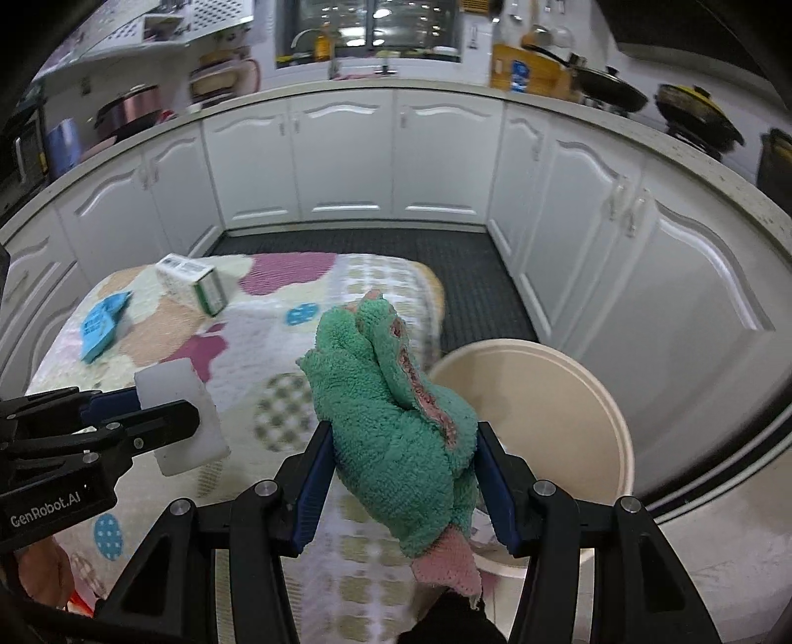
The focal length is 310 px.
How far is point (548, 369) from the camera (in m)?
0.354
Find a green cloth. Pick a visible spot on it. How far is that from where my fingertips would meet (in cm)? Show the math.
Where the fingertips would meet: pixel (401, 436), depth ≈ 12.9 cm
Green cloth: pixel (396, 421), depth ≈ 10.2 cm
Forward = object depth - fingertip depth = 10.2 - 12.9 = -2.7 cm
Right of the fingertips ≈ -0.2 cm
Down from the fingertips ≈ -1.3 cm
Total distance = √(forward² + right² + down²) = √((-2.7)² + (-0.2)² + (-1.3)²) = 3.0 cm
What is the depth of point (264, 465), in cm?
18.8
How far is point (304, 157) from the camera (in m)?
1.137
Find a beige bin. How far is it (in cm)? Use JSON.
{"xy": [569, 396], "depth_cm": 35.2}
